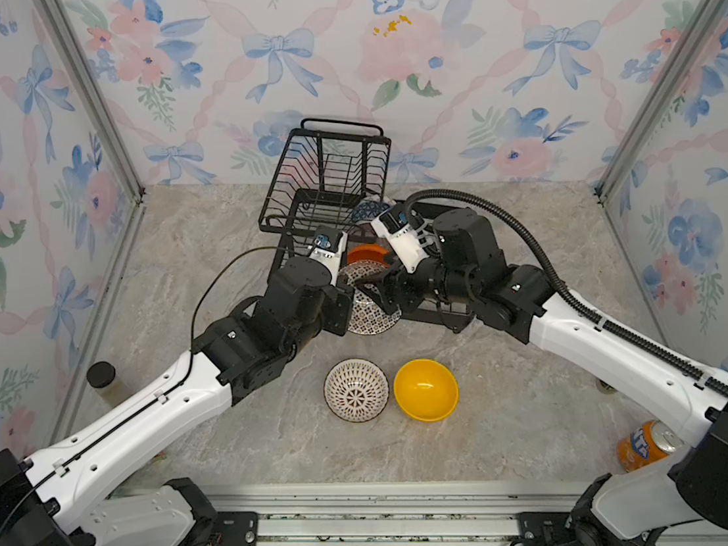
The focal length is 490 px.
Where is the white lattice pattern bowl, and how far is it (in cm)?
(358, 386), 89.7 cm
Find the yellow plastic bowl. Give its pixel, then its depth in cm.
(425, 390), 86.7 cm
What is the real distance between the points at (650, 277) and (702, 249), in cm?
16.9
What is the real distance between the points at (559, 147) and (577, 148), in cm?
4.3
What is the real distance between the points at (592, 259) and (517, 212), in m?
0.200
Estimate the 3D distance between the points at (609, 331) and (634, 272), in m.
0.754
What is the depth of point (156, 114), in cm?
109.6
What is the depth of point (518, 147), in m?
1.177
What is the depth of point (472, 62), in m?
1.010
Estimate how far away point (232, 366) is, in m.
0.508
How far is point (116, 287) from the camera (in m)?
1.072
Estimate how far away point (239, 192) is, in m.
1.227
